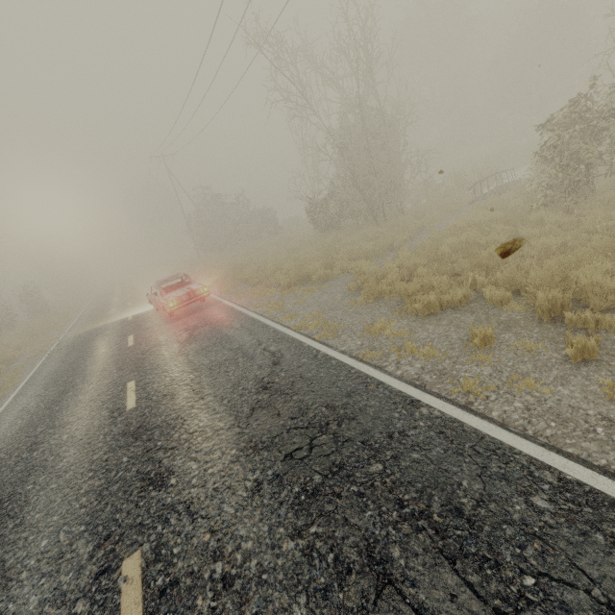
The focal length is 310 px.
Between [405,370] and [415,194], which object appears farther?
[415,194]

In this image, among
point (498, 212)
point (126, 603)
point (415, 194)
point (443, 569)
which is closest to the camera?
point (443, 569)

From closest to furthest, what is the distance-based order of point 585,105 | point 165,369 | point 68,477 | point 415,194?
point 68,477 < point 165,369 < point 585,105 < point 415,194

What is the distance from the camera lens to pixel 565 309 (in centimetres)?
494

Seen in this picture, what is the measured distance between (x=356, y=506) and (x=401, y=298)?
5606mm

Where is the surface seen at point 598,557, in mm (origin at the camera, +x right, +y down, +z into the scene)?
(1974, 1700, 2088)

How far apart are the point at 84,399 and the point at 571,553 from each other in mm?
8822

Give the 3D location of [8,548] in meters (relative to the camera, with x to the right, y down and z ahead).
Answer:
(-3.62, 2.91, 3.72)

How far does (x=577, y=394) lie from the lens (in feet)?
11.7

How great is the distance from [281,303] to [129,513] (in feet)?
24.4

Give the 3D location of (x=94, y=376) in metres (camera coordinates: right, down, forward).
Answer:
(-5.96, 1.92, 8.61)

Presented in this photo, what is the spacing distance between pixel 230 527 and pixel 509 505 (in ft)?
8.37

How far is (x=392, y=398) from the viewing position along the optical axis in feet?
13.8

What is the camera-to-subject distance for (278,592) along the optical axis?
7.92ft

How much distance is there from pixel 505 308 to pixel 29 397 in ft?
40.8

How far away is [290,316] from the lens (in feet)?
28.6

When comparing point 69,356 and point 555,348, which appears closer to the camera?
point 555,348

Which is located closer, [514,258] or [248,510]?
[248,510]

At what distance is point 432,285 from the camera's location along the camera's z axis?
7391 millimetres

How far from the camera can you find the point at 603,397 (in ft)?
11.2

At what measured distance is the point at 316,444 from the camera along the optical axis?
376cm

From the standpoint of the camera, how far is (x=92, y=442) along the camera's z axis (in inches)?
211
